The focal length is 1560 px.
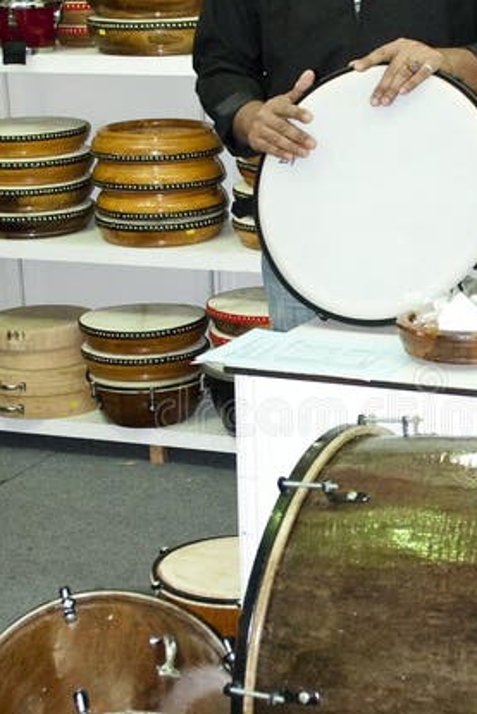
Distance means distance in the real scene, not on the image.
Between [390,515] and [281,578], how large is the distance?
139 mm

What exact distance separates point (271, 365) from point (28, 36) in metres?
2.01

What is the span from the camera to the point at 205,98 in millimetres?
2733

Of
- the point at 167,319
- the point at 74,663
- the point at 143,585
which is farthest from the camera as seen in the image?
the point at 167,319

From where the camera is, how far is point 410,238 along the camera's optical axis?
7.53ft

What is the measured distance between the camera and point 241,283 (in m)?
4.35

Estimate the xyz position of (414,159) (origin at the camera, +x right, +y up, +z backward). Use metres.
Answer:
(0.26, 0.29, -2.28)

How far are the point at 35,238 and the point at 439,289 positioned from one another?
2.04 metres

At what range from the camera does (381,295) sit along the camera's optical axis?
2.31 metres

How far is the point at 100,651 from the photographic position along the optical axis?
86.2 inches

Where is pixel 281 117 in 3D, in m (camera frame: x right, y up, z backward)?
(0.06, 0.36, -2.33)

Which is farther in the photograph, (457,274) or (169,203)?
(169,203)

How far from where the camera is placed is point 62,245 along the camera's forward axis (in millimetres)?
4051

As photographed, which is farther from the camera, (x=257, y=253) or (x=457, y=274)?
(x=257, y=253)

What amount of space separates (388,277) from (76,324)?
6.42 feet

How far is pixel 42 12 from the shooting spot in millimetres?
3926

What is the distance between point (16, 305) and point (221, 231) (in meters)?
0.83

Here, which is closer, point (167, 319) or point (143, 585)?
point (143, 585)

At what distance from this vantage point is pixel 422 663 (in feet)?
5.26

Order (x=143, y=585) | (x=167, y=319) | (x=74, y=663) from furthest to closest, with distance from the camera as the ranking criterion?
(x=167, y=319) > (x=143, y=585) > (x=74, y=663)

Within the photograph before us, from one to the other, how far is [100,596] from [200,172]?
6.24 ft

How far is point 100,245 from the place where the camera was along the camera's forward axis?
4023 mm

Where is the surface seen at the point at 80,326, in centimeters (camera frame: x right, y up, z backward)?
(-41, 8, -409)
